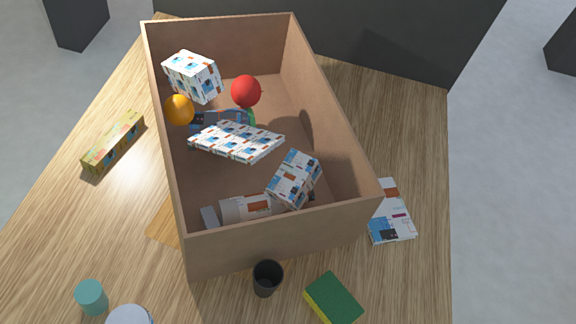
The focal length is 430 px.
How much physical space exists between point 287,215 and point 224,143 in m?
0.232

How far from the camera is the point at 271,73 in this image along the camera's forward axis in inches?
52.19

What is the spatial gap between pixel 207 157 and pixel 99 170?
0.259 meters

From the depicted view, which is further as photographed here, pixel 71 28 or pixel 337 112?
pixel 71 28

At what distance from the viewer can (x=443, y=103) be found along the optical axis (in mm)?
1379

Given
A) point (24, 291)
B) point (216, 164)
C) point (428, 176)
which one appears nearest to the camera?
point (24, 291)

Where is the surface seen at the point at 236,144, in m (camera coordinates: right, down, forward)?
(-0.110, -0.036, 0.910)

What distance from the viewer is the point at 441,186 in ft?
3.855

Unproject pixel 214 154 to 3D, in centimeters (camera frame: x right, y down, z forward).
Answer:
(-19.2, -1.9, 111.5)

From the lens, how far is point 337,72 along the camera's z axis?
4.542ft

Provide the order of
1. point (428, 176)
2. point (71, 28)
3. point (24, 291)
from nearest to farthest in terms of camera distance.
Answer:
point (24, 291), point (428, 176), point (71, 28)

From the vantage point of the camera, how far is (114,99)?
1174 millimetres

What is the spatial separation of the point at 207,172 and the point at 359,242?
41.3 cm

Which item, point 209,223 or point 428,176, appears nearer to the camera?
point 209,223

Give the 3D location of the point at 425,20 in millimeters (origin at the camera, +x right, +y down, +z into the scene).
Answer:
(401, -412, 1249)

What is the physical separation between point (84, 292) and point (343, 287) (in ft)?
1.689

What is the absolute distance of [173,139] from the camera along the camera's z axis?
1.123 m

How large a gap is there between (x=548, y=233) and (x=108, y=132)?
2.151m

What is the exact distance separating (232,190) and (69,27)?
1.777m

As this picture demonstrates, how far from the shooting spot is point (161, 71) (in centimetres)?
118.3

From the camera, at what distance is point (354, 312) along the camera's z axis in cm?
89.1

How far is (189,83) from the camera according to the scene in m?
0.927

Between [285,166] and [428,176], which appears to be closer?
[285,166]
